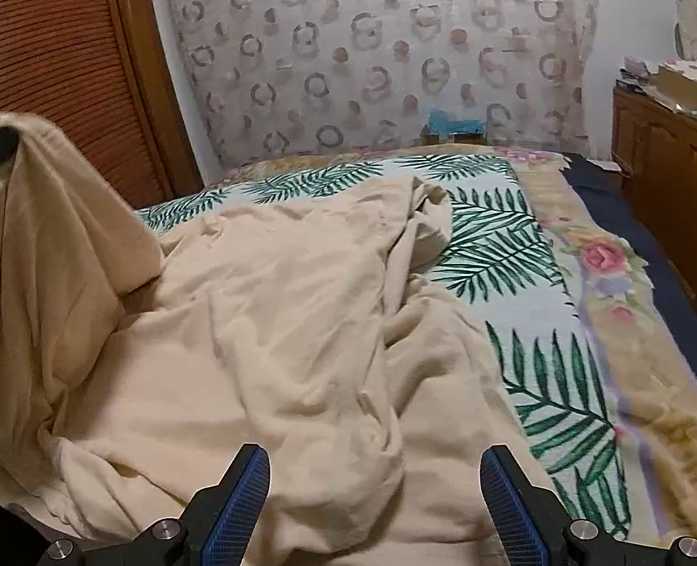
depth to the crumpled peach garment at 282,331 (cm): 23.1
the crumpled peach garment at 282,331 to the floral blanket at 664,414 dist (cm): 56.5
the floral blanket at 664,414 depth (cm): 43.8
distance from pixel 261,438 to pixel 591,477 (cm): 15.6
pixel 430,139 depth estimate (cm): 198.0
